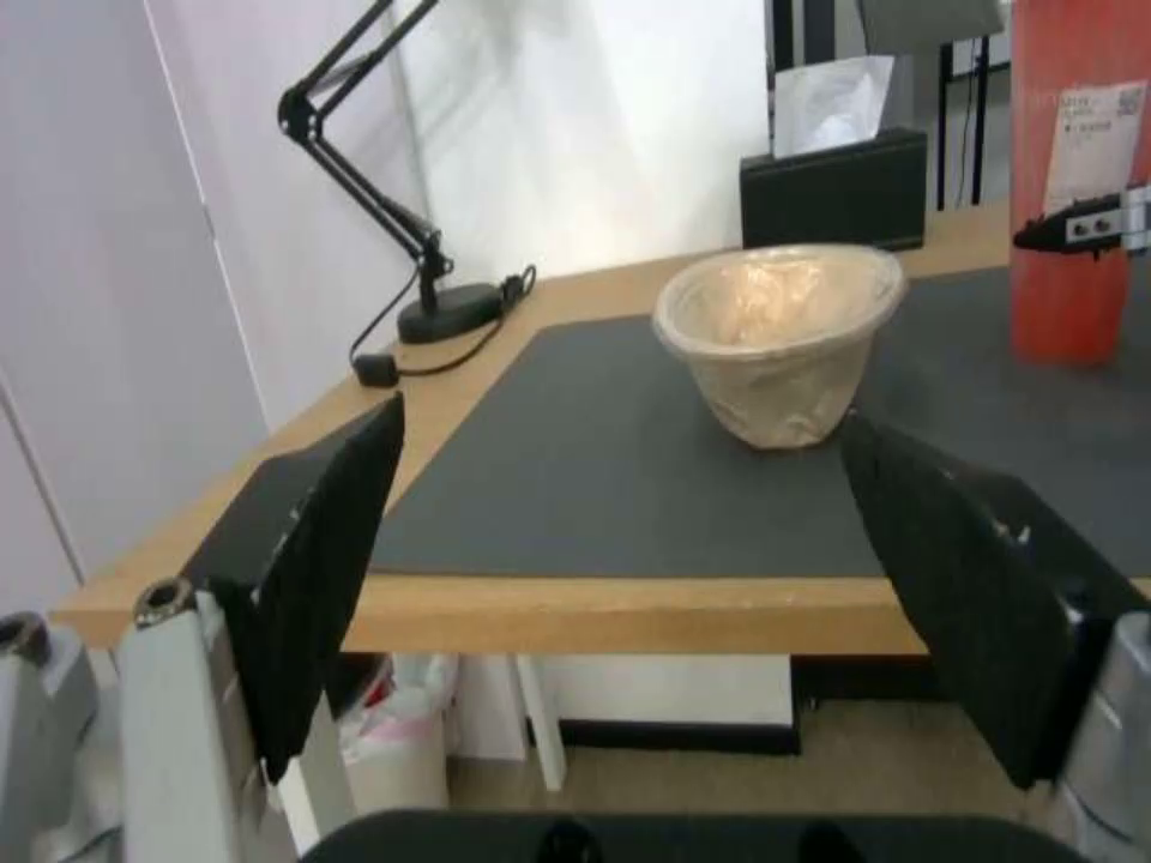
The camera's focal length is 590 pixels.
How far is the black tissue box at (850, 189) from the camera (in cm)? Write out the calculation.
Physical size ≈ 19.8 cm
Edge pixels: (740, 189), (926, 189)
Size in pixels = 926 - 740 = 186 px
Distance = focal length * physical size / size in pixels = 590 * 19.8 / 186 = 62.8 cm
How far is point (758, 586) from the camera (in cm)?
28.1
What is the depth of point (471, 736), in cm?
125.4
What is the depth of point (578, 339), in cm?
63.3
